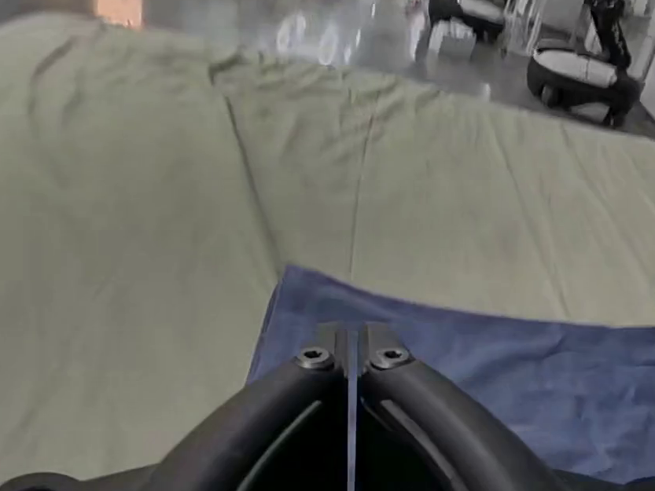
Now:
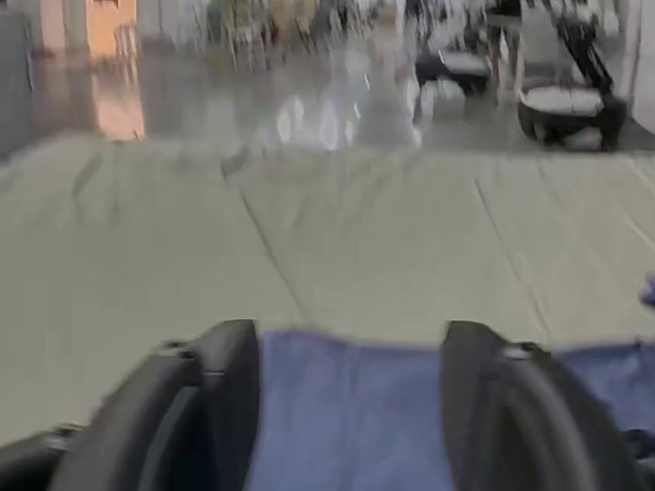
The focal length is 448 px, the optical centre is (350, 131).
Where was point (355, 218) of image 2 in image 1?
[356, 149]
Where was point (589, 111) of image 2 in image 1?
[601, 84]
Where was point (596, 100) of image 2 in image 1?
[610, 75]
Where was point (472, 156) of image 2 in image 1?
[491, 105]
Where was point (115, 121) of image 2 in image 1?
[113, 9]
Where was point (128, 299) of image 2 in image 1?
[63, 211]
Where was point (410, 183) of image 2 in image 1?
[422, 120]
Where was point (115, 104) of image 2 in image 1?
out of view
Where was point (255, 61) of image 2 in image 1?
out of view
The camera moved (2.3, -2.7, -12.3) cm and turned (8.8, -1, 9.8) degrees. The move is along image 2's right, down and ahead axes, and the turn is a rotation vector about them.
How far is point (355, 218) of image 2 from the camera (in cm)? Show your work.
In image 1: (356, 149)
Lens distortion: small
With the camera's turn undone = (356, 149) rotated by (-8.8, 1, -9.8) degrees = (373, 217)
Shift in x = 373 - 355 = 18 px
Pixels from centre = 373 - 350 = 23 px
Depth = (focal length * move right - pixels from centre * move ahead) / shift = (448 * 2.3 - 23 * (-12.3)) / 18 = (1030.4 - (-282.9)) / 18 = 1313.3 / 18 = 73.0 cm
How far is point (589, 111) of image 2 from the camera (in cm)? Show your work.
In image 1: (601, 84)
Lens distortion: too large to triangulate
Estimated depth: about 250.5 cm
